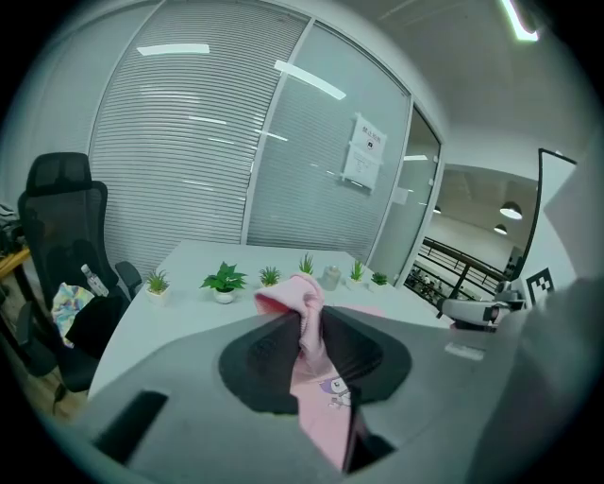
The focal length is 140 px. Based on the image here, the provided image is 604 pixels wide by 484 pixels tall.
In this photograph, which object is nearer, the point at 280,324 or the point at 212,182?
the point at 280,324

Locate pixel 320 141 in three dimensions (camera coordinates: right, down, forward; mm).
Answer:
(82, -580, 748)

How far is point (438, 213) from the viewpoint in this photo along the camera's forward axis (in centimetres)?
414.4

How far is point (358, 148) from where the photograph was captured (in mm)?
839

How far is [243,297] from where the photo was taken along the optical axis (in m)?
0.383

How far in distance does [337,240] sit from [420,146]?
61.62 inches

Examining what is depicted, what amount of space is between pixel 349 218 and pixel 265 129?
79.7 cm

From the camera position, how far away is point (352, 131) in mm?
793

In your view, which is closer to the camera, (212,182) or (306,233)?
(212,182)

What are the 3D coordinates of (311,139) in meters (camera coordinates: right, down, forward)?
(0.031, -0.577, 0.727)

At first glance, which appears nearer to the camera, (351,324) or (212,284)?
(351,324)

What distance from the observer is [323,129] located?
724mm

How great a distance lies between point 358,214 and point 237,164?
87.8 cm

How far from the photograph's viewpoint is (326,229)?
0.983 metres

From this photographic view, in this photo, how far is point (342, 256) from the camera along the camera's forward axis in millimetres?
906

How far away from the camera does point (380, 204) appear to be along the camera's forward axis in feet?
3.670

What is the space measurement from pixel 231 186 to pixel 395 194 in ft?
5.602
